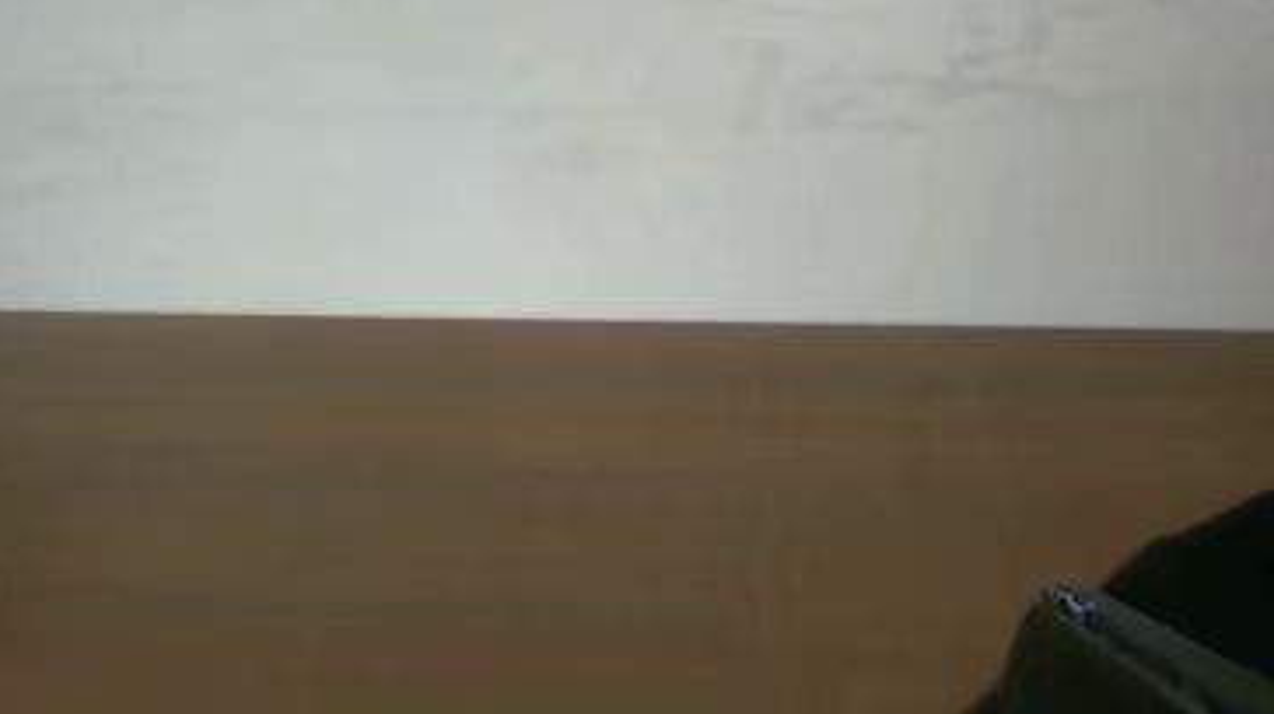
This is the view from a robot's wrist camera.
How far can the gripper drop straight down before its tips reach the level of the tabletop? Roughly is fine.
8 in
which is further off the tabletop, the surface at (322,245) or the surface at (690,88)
the surface at (690,88)
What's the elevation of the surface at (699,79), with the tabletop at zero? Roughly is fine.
5 in
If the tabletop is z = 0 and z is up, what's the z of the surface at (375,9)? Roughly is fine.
7 in
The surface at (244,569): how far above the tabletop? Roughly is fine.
0 in
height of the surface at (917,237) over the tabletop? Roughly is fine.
2 in
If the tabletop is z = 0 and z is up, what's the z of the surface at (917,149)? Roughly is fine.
4 in
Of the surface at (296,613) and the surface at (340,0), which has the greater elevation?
the surface at (340,0)
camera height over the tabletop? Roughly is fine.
11 in
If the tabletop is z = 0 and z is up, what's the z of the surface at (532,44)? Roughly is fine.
6 in
